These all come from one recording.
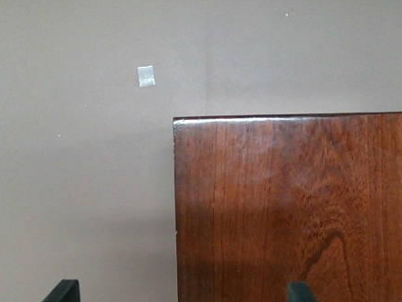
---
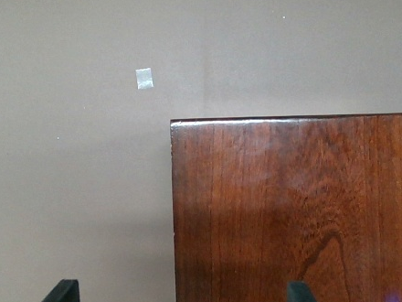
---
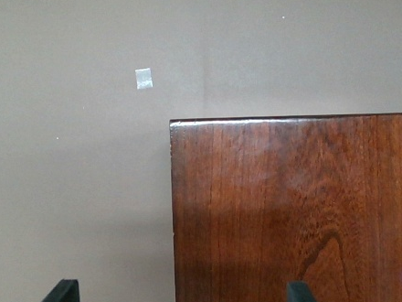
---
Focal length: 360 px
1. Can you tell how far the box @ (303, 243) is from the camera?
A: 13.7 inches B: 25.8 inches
A
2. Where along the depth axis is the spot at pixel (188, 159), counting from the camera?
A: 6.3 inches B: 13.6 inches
B
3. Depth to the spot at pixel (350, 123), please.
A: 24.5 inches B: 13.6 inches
B
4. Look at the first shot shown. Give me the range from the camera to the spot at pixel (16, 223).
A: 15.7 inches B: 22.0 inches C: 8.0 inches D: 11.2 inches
B
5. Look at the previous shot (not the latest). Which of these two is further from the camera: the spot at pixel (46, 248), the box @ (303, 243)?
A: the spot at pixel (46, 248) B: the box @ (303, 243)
A
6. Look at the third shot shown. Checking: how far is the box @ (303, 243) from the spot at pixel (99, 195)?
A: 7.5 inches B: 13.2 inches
B
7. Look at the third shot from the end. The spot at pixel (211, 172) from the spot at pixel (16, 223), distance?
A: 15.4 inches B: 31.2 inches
A
